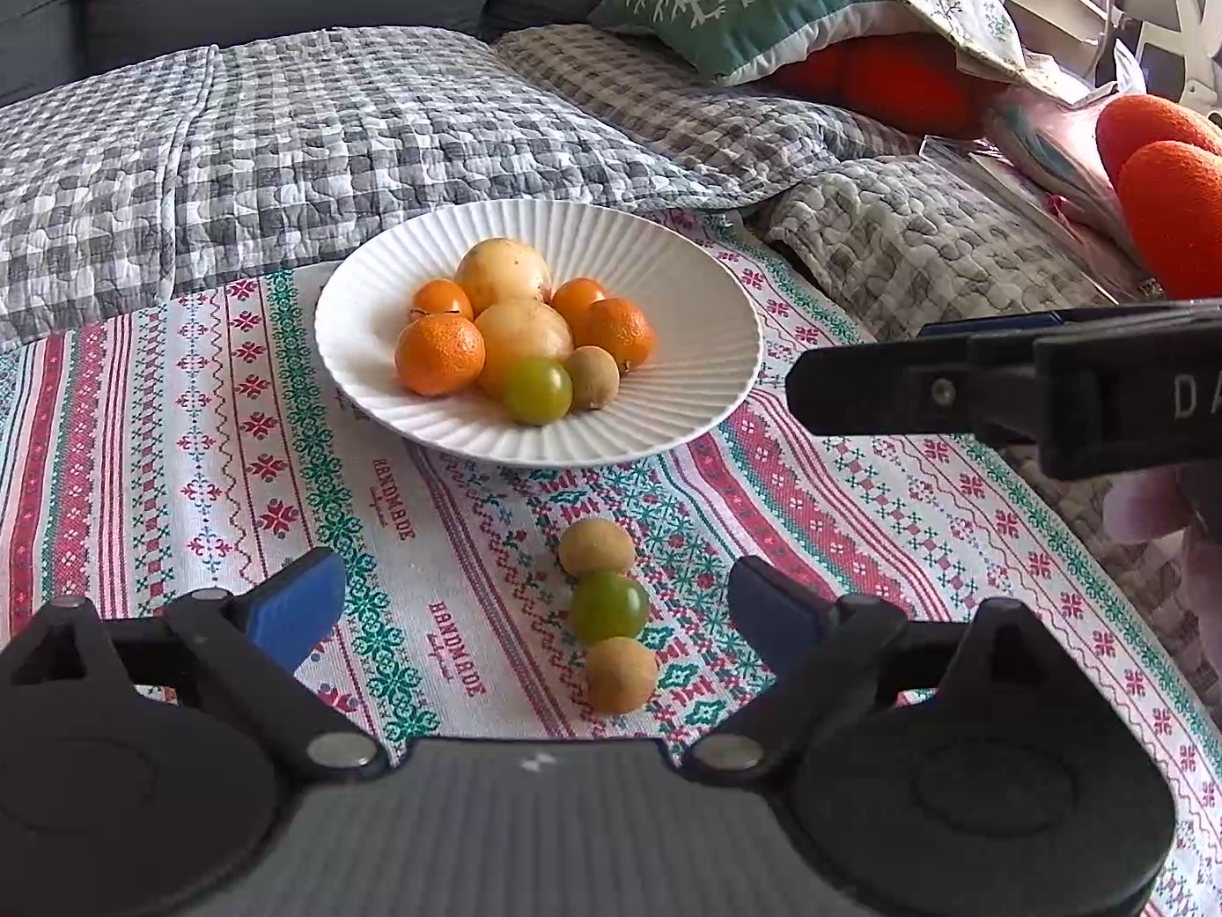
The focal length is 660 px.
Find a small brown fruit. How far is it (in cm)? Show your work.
Pixel: (592, 376)
Opposite edges: (589, 346), (598, 408)
Size in the image = √((598 - 589)² + (408 - 346)²) = 63 px
Real size ≈ 2.7 cm
Distance from the camera = focal length · real size / size in the image = 660 · 2.7 / 63 = 28.3 cm
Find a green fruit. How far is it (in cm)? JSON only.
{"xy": [535, 388], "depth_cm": 26.5}
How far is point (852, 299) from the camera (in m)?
0.400
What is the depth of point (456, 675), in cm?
21.5
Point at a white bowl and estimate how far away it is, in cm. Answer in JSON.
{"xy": [698, 300], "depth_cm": 33.5}
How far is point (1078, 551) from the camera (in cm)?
25.0
